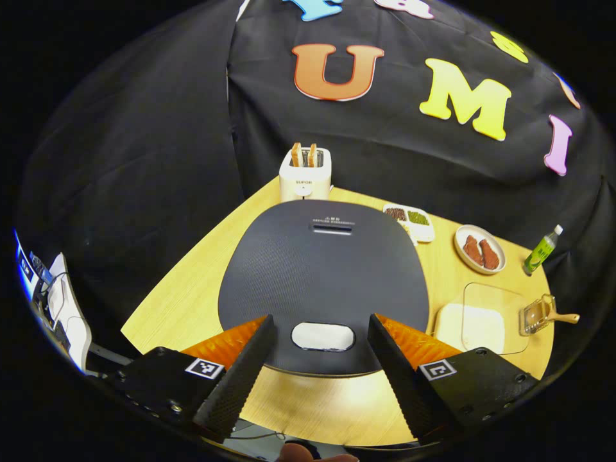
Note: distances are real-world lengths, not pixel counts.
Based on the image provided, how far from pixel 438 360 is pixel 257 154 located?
2.842ft

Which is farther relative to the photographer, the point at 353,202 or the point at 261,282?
the point at 353,202

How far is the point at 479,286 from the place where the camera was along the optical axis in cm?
24.5

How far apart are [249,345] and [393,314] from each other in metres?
0.122

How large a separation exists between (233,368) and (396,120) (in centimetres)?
73.1

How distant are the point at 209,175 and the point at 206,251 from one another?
1.520ft

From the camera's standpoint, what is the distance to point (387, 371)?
0.086m

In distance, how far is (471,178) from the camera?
529 millimetres

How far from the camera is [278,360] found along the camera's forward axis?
0.419 feet

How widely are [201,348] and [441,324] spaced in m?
0.341

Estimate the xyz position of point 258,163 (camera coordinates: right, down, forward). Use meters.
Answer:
(-0.212, -0.316, 0.796)

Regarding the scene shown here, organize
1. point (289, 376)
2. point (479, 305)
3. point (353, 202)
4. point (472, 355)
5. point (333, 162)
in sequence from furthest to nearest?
point (333, 162) → point (353, 202) → point (479, 305) → point (289, 376) → point (472, 355)

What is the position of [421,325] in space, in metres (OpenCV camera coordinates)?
(0.097, 0.095, 0.141)

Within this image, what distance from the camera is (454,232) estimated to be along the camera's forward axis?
1.611 feet

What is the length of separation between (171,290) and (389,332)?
1.389 feet

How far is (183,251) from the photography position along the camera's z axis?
77.9cm

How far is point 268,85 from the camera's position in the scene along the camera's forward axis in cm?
56.5

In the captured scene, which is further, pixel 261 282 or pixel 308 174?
pixel 308 174

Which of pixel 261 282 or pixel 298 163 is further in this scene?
pixel 298 163

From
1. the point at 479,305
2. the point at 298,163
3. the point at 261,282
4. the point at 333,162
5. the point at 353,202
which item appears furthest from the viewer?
the point at 333,162

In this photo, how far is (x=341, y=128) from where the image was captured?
1.975 feet

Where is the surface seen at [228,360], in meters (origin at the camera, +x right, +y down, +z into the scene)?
(-0.043, 0.075, 0.079)

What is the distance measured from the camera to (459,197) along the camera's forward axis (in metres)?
0.593
